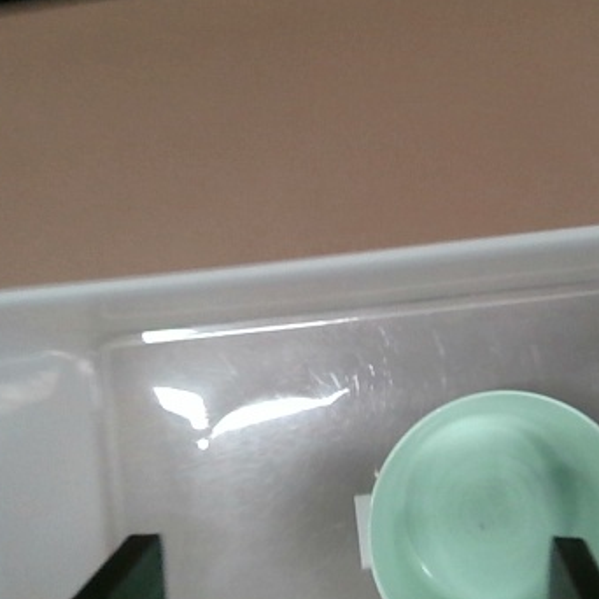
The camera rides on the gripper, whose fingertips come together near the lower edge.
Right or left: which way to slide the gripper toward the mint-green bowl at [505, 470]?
From what I can see, right.
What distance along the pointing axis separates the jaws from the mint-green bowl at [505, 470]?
17.0 centimeters or so.
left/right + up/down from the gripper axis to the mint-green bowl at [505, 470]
Shift 6.2 centimeters to the right and 2.5 centimeters down.
